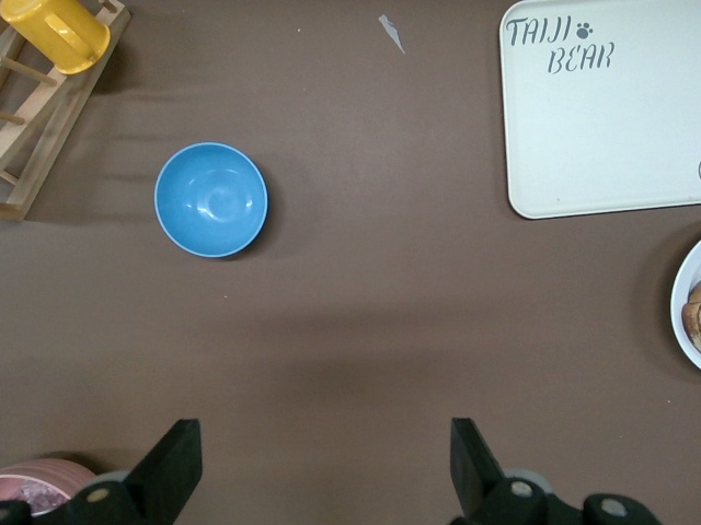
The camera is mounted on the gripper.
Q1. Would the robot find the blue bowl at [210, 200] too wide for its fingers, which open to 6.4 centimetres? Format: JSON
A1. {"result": true}

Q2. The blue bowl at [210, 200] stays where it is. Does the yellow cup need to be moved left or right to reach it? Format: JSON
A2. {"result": "right"}

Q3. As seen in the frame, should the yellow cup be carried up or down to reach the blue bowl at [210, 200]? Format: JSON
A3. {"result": "down"}

